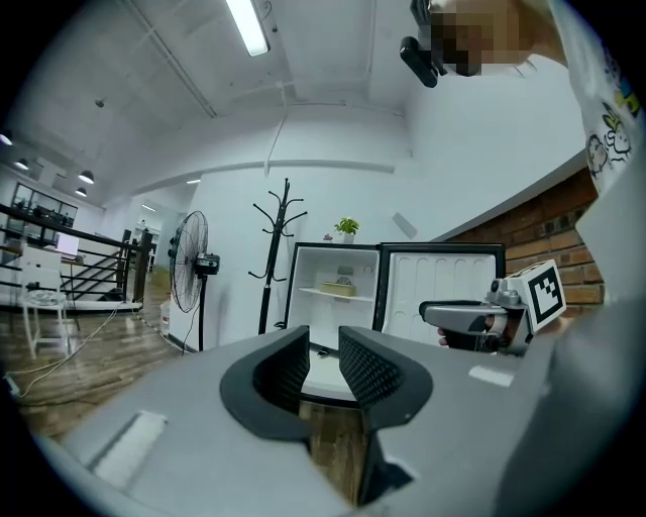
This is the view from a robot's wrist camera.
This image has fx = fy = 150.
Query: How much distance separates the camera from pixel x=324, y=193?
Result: About 126.9 centimeters.
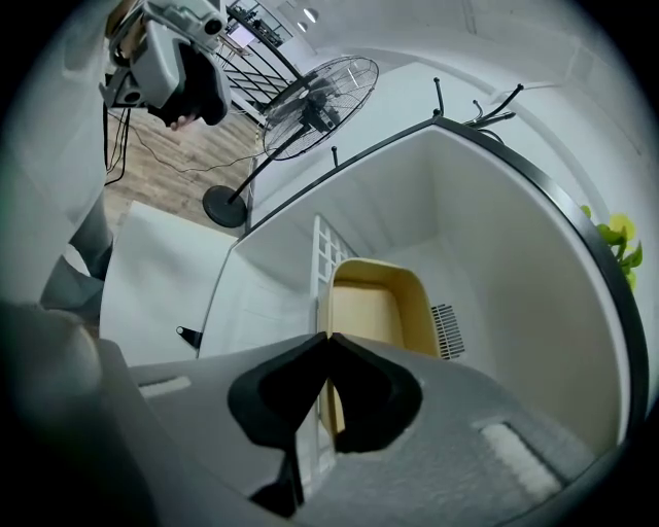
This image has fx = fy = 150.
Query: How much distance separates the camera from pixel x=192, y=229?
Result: About 28.4 centimeters.
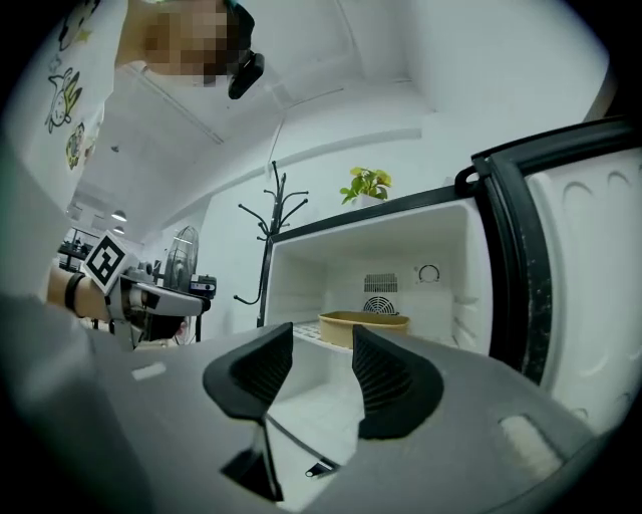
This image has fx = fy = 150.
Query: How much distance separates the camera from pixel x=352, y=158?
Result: About 93.0 centimeters.
